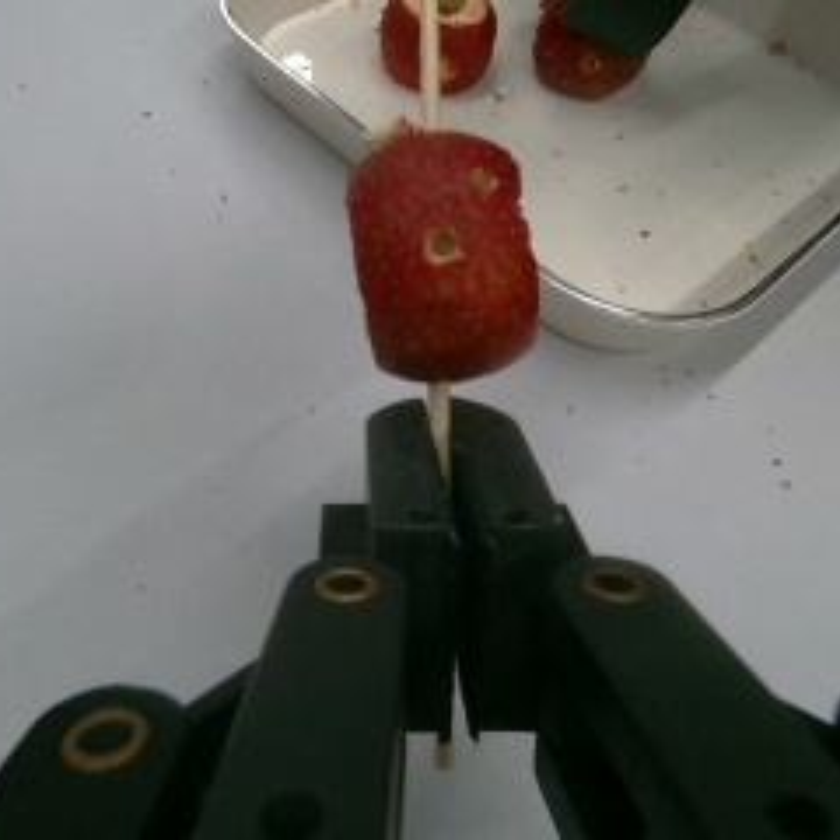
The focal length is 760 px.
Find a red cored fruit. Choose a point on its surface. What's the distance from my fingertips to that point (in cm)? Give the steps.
Where the fingertips would meet: pixel (422, 470), depth ~ 11.4 cm
Red cored fruit: pixel (442, 236), depth ~ 8.2 cm
Forward = object depth - fingertip depth = 8.2 - 11.4 = -3.2 cm
Right of the fingertips ~ 0.0 cm
Down from the fingertips ~ -2.7 cm
Distance = sqrt(forward**2 + right**2 + down**2) = sqrt((-3.2)**2 + 0.0**2 + (-2.7)**2) = 4.2 cm
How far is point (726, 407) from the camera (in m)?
0.154
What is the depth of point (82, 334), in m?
0.150
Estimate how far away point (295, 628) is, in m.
0.065
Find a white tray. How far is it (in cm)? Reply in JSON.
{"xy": [708, 183], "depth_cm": 18.6}
